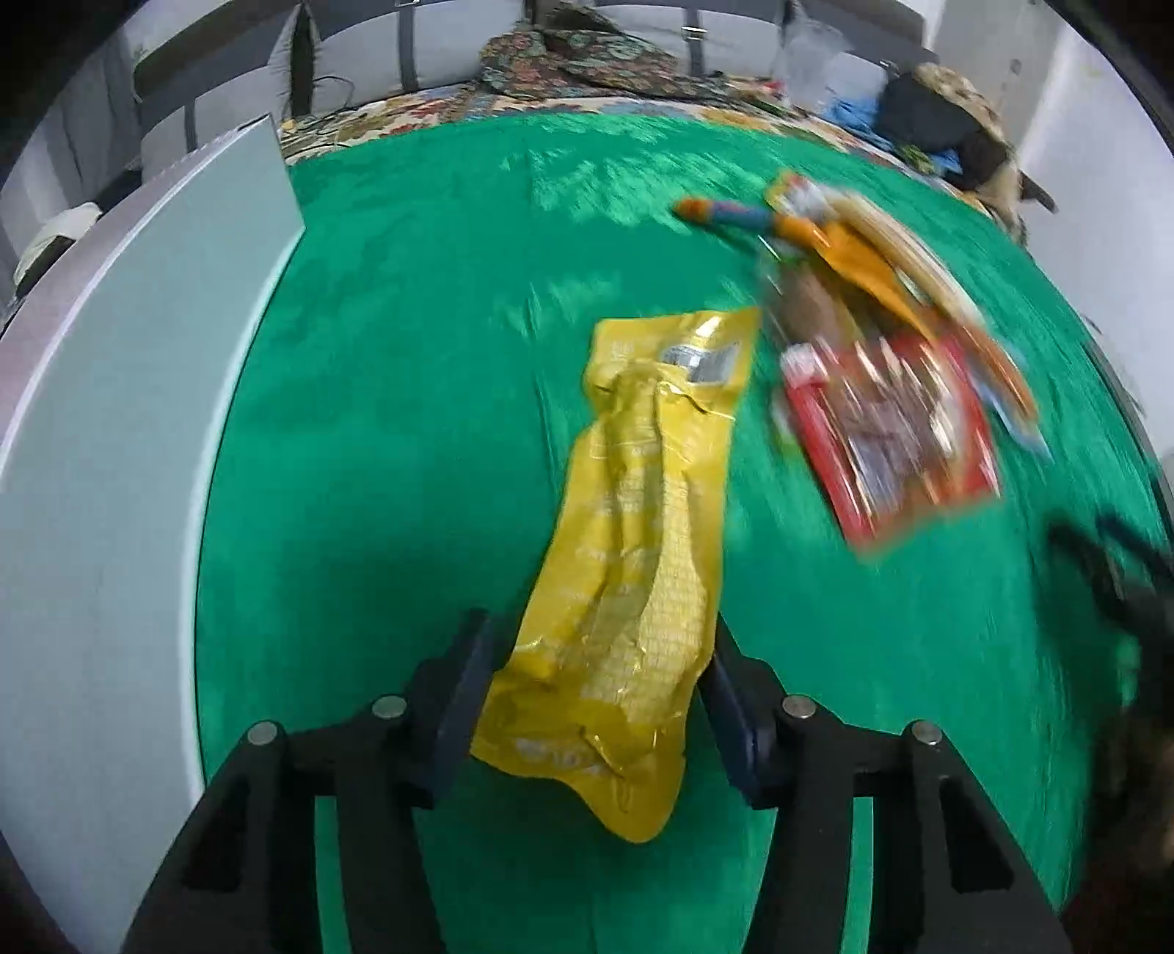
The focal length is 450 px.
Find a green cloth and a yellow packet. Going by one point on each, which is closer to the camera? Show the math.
Green cloth: at (409, 409), depth ≈ 14.5 cm
Yellow packet: at (588, 700), depth ≈ 8.6 cm
Comparison: 8.6 < 14.5
Closer to the camera: yellow packet
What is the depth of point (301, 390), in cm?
14.8
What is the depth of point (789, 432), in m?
0.14
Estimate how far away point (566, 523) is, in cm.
11.3
